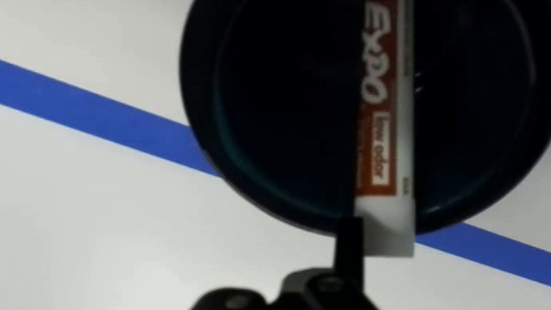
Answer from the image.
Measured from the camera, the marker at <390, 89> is 175 millimetres away.
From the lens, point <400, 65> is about 177 millimetres away.
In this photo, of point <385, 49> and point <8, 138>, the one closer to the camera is point <385, 49>.
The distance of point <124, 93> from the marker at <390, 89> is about 136 millimetres.
